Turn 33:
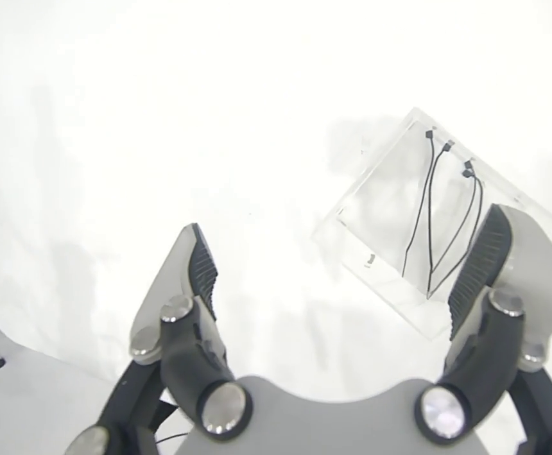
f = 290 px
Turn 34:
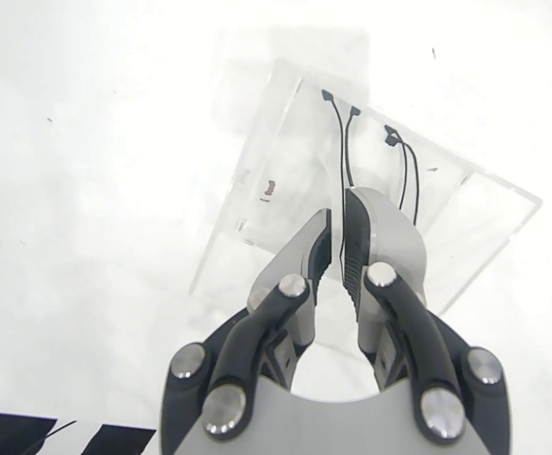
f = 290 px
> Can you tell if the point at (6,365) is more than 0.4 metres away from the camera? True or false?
False.
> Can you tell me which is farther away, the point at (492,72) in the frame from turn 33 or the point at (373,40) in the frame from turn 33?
point at (373,40) in the frame from turn 33
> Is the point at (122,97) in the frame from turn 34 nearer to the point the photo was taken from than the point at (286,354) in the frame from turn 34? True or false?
False.
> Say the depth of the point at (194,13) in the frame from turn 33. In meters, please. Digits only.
0.203
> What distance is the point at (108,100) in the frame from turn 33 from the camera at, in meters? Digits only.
0.262
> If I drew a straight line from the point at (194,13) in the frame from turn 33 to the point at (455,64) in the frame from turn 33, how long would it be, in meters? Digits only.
0.177
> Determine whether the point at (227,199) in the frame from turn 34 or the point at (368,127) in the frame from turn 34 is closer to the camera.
point at (368,127) in the frame from turn 34
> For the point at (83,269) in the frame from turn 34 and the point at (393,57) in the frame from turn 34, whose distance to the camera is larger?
point at (83,269) in the frame from turn 34
